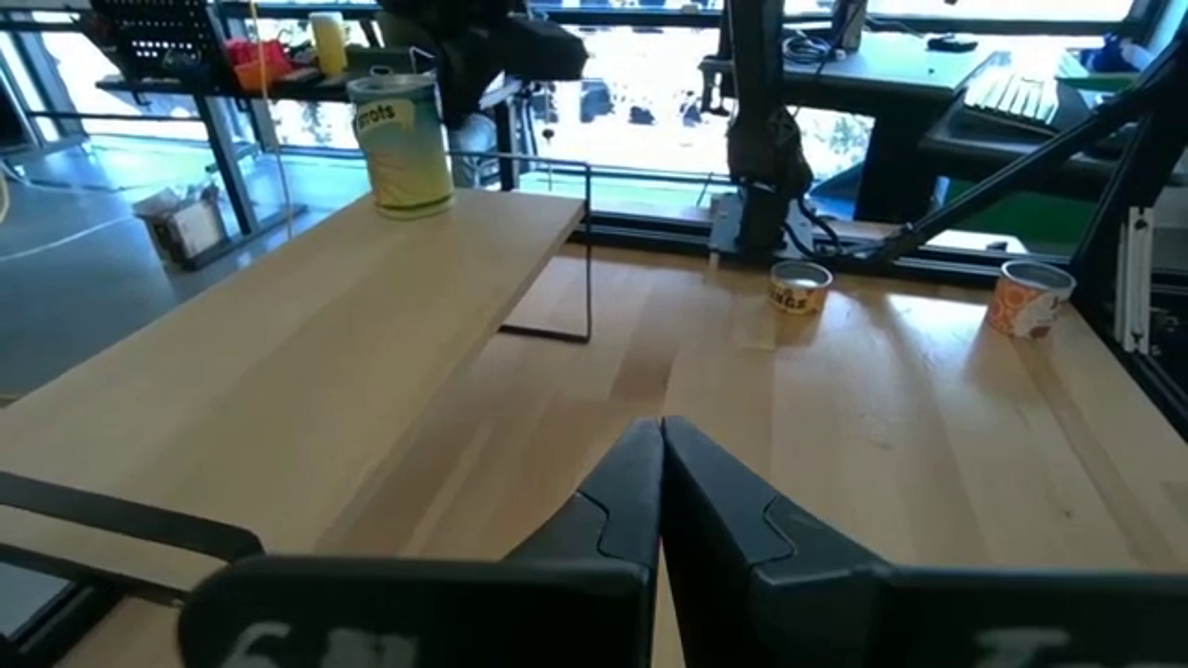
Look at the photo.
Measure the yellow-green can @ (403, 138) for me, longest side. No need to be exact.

approximately 10 cm

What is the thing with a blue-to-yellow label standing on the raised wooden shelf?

A can labelled as carrots

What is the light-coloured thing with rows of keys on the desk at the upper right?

It is a computer keyboard.

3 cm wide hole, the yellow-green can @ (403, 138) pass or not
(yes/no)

no

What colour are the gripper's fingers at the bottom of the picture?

The gripper's fingers are black.

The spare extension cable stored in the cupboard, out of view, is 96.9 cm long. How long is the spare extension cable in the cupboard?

96.9 cm

